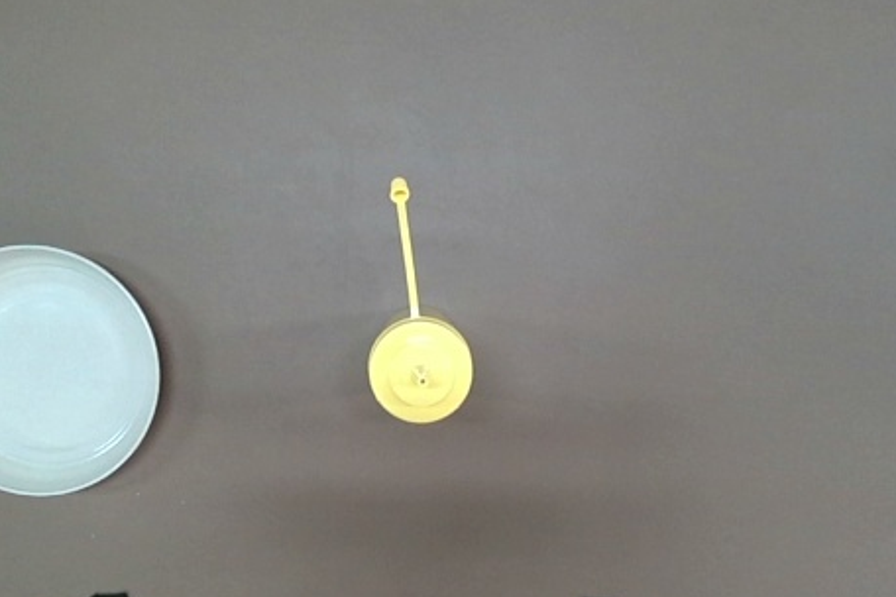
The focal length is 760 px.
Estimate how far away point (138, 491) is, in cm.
62.5
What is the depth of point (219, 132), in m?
0.598
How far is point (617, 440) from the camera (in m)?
0.620
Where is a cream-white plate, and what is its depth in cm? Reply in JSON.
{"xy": [34, 348], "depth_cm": 60.8}
